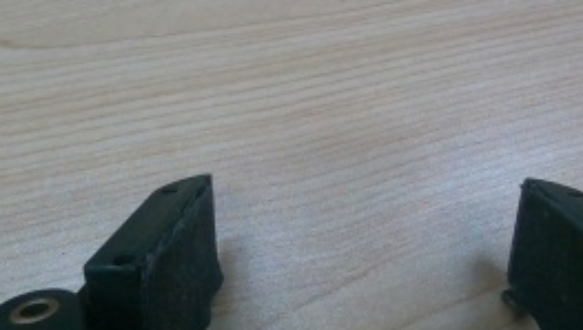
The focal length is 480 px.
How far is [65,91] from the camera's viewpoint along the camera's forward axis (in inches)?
5.29

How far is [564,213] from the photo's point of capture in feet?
0.238

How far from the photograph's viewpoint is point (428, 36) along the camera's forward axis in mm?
139

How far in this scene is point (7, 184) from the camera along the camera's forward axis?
0.119m

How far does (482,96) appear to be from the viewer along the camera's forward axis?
127mm

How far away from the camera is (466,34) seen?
139 mm

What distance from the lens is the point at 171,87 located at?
0.133 metres

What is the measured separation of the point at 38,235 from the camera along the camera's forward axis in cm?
11.2

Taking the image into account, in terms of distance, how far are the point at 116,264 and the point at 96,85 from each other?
0.086m

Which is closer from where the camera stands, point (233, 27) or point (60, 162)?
point (60, 162)

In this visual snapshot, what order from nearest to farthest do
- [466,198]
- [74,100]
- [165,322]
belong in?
[165,322] → [466,198] → [74,100]

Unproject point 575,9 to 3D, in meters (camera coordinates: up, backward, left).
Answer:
(0.047, -0.143, -0.086)

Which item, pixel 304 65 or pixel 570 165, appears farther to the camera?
pixel 304 65

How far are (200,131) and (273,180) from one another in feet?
0.079

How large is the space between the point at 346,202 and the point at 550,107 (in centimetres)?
6.2

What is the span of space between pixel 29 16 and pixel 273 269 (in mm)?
110

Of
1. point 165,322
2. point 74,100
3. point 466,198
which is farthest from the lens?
point 74,100

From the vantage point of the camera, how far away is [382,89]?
0.130 m

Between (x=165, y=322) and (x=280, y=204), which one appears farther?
(x=280, y=204)

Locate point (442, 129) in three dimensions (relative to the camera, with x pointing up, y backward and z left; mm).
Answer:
(9, -122, -39)

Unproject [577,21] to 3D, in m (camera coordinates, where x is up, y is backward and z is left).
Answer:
(0.043, -0.140, -0.085)

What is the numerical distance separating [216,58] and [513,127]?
8.2 centimetres

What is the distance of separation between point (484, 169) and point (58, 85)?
11.4 centimetres
